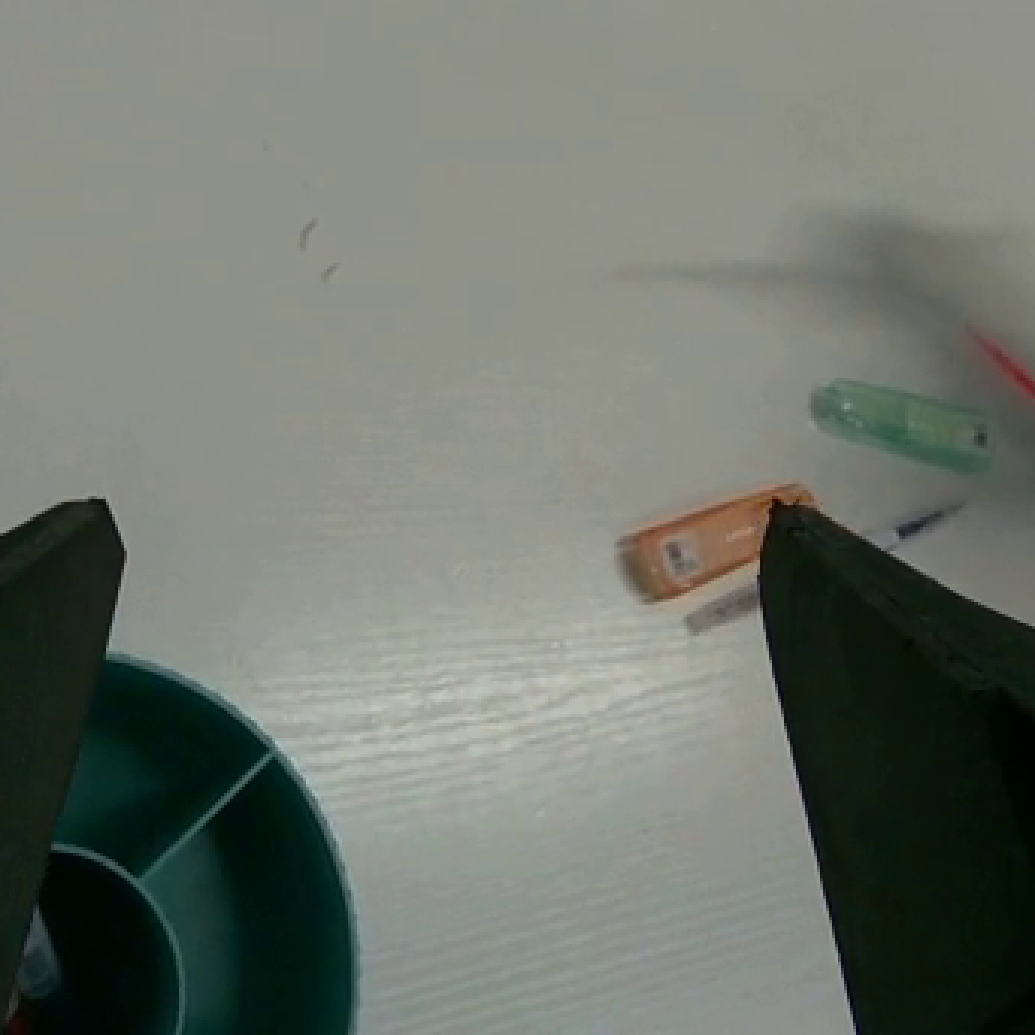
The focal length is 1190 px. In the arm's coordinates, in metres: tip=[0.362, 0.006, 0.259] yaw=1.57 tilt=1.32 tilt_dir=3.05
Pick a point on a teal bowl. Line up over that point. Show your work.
Teal bowl: pixel (270, 927)
Where the gripper would land: (238, 721)
Error right in the image: about 0.017 m
Error up in the image: about -0.045 m
Image right, in the arm's axes = (cos(yaw), sin(yaw)) = (cos(1.57), sin(1.57)) = (0.001, 1.000)
Image up, in the arm's axes = (-sin(yaw), cos(yaw)) = (-1.000, 0.001)
Move = error right * image right + error up * image up = 0.017 * (0.001, 1.000) + (-0.045) * (-1.000, 0.001) = (0.045, 0.017) m
Goal = tip + move = (0.362, 0.006) + (0.045, 0.017) = (0.407, 0.023) m
Length of the move = sqrt(0.045^2 + 0.017^2) = 0.048 m
Lined up before moving (within 0.02 m)? 0.048 >= 0.02, so no
